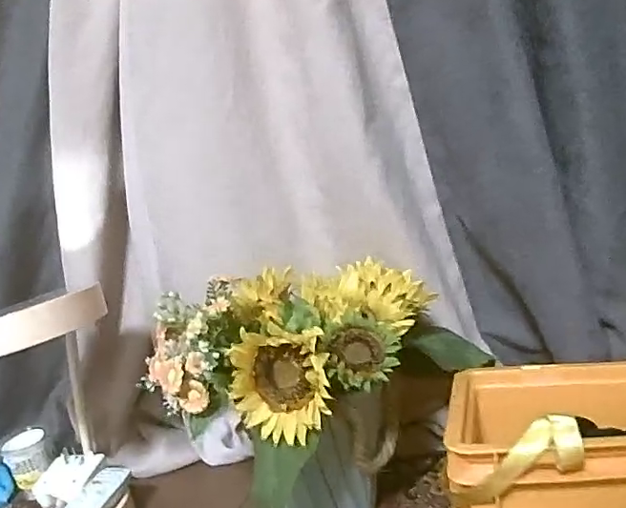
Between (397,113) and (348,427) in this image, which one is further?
(397,113)

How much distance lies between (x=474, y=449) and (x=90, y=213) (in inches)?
23.02

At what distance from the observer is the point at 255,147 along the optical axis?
0.687 metres

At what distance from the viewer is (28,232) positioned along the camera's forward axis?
2.631 feet

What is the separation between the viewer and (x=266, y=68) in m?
0.677

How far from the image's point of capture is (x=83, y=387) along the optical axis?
0.775m

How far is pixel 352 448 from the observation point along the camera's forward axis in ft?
1.725

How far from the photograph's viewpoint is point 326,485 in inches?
21.08

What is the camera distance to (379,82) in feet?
2.262

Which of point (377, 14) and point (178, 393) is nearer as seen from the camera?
point (178, 393)

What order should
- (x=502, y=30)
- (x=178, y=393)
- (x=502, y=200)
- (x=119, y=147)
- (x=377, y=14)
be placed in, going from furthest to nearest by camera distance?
(x=119, y=147)
(x=377, y=14)
(x=502, y=200)
(x=502, y=30)
(x=178, y=393)

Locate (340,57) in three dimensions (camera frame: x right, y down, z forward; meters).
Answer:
(0.022, -0.222, 0.636)

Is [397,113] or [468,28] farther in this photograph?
[397,113]

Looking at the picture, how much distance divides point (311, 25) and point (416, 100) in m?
0.163

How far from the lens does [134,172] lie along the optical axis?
2.374 ft

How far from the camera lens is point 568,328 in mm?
620

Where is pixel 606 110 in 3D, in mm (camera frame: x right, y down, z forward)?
(306, -172, 572)

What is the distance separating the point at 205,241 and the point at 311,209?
0.426 feet

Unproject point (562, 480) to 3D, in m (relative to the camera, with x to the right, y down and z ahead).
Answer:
(0.188, 0.170, 0.391)

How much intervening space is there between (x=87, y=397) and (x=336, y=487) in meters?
0.423

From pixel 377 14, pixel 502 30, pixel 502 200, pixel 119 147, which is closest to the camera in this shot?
pixel 502 30

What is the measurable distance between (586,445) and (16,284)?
782mm

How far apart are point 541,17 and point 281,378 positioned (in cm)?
46.0
